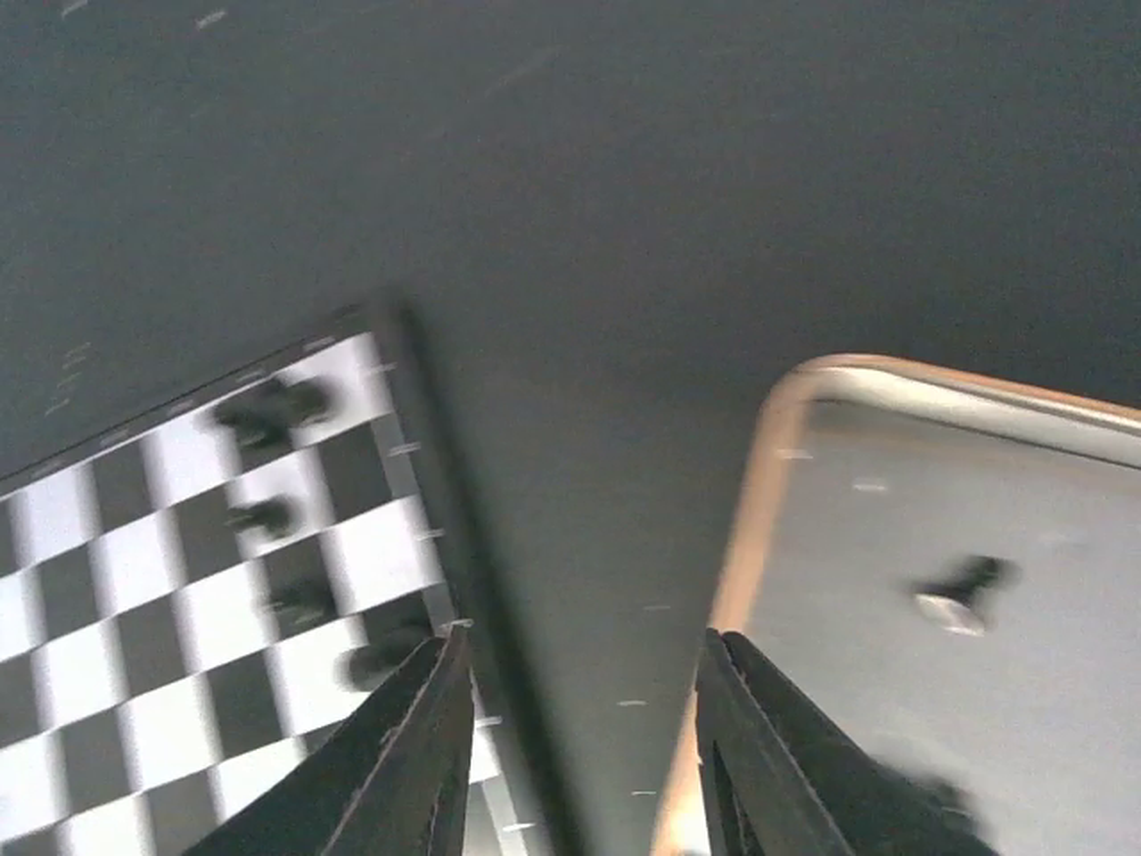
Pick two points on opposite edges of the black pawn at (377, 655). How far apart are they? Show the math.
Real span ≈ 2.7 cm
Endpoints: (349, 683), (406, 628)
Span in the image = √((406 - 349)² + (683 - 628)²) = 79 px
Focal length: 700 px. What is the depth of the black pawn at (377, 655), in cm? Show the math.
Depth = focal length · real span / span in the image = 700 · 2.7 / 79 = 23.9 cm
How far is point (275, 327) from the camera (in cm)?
28.5
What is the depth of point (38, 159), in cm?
33.4
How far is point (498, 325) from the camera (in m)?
0.263
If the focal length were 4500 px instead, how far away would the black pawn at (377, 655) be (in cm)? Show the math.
Depth = focal length · real span / span in the image = 4500 · 2.7 / 79 = 153.8 cm
